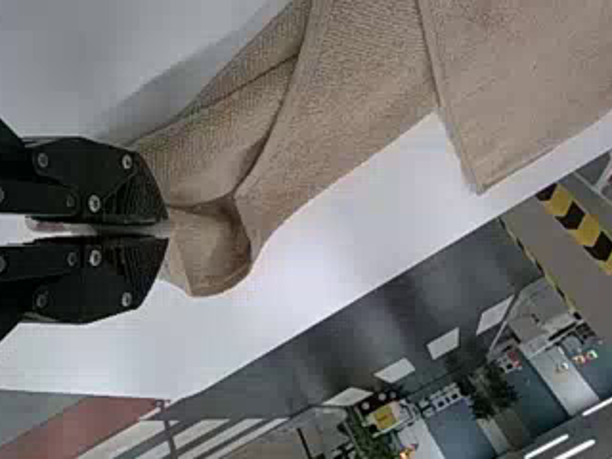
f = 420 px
Relative to the camera, point (x=293, y=387) sits at a depth of 4.75 m.
Of point (x=350, y=396) and point (x=471, y=377), the shallower in depth is point (x=350, y=396).
Measured from the camera, point (x=366, y=362) is 5.41 m away.
The distance between the lens and point (x=347, y=291) is 0.57 m.
The range from the camera to point (x=467, y=385) is 13.52 m.
Along the camera's viewing axis, point (x=544, y=419) is 12.48 m out.
In the real scene, point (x=350, y=396) and point (x=347, y=291) are separated by 7.31 m, point to point.
